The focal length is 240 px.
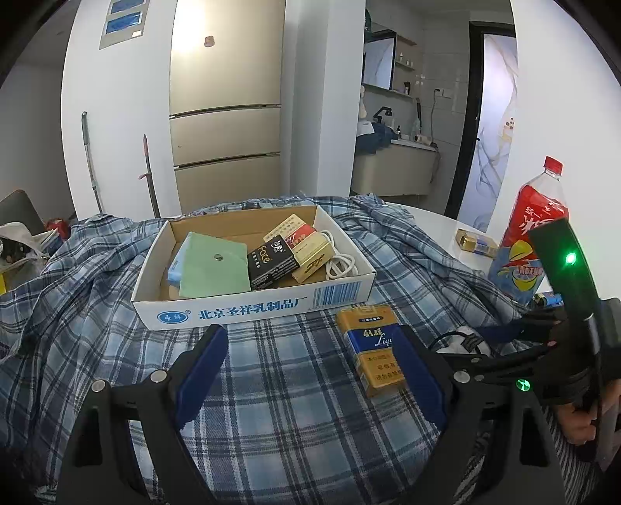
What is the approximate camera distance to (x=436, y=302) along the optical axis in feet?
0.82

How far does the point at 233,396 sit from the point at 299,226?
212mm

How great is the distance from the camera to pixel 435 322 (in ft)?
0.75

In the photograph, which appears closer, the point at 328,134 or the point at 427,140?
the point at 328,134

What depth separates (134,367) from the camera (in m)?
0.16

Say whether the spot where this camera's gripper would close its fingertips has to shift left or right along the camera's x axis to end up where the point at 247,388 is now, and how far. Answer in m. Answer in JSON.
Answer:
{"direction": "left", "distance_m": 0.049}

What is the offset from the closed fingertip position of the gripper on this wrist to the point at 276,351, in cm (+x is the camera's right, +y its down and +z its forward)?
(-3.0, 4.4, 6.7)

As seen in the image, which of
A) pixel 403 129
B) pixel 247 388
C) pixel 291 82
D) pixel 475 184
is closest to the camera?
pixel 247 388

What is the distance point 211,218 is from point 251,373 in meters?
0.24

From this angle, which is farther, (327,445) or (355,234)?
(355,234)

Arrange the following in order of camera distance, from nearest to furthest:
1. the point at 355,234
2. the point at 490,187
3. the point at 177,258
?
the point at 177,258 < the point at 355,234 < the point at 490,187

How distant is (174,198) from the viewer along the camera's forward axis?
1406 mm

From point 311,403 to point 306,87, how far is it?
1559 millimetres

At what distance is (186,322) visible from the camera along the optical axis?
7.77 inches

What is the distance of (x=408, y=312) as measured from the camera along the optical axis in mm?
244

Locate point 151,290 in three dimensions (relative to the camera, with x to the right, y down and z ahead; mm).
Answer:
(-173, 31, 216)

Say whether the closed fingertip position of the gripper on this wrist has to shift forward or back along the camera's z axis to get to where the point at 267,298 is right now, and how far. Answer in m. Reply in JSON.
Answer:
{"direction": "forward", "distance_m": 0.076}

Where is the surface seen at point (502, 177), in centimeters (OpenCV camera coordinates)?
(144.2, -63.7, 127.5)

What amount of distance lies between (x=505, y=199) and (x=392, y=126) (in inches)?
65.77

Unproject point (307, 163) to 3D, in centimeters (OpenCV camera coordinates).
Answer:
(-1.6, -61.6, 140.2)

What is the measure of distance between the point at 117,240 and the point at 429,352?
1.544ft

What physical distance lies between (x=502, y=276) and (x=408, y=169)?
1505 mm

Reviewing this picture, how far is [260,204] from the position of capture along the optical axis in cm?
42.2

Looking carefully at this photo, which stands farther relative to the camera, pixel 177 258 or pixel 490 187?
pixel 490 187

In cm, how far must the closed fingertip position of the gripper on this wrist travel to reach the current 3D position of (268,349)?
8.8

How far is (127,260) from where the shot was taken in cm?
28.2

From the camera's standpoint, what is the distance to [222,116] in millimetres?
869
